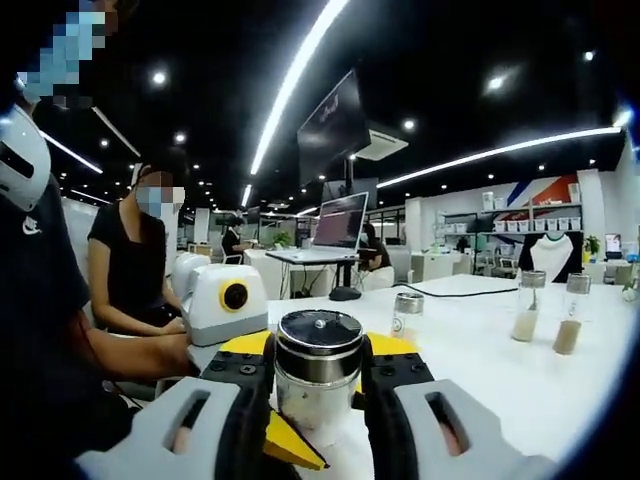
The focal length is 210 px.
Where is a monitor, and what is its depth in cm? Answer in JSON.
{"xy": [341, 220], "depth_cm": 86.6}
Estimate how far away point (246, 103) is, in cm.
252.7
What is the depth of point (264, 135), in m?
2.909
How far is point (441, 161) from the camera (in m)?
3.828
